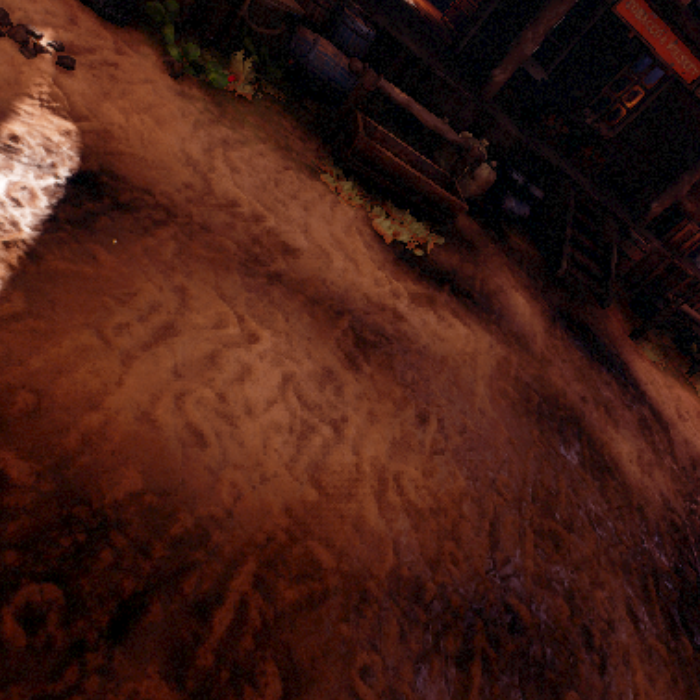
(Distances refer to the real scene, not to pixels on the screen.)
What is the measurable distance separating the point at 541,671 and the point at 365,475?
142 cm

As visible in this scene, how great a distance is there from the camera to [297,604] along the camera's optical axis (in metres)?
2.65

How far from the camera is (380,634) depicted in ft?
9.26

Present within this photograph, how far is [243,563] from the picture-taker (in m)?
2.61

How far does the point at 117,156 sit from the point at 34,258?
132cm

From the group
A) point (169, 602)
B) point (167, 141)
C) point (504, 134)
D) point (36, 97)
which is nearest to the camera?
point (169, 602)

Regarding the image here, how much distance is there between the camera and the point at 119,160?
3968 mm

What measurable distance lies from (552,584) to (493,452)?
98 centimetres

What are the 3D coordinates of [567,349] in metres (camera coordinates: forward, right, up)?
(7.12, 2.62, 0.03)

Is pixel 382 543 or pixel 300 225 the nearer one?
pixel 382 543

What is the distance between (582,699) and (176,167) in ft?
14.0

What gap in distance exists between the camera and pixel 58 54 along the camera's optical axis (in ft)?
14.3

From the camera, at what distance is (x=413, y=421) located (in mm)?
4114

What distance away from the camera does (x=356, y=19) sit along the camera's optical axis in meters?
7.23

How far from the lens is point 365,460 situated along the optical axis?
3.52 metres

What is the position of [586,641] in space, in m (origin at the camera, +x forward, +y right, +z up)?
(3.73, 1.46, -1.79)

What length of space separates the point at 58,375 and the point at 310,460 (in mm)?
1331

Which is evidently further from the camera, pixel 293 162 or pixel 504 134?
pixel 504 134

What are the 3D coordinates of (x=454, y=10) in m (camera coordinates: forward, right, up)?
(13.64, 2.48, 8.08)

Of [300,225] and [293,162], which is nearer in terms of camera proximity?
[300,225]

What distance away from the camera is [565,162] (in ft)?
34.2

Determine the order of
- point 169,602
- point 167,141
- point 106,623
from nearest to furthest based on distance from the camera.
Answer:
point 106,623 < point 169,602 < point 167,141

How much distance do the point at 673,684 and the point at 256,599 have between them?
3.16m
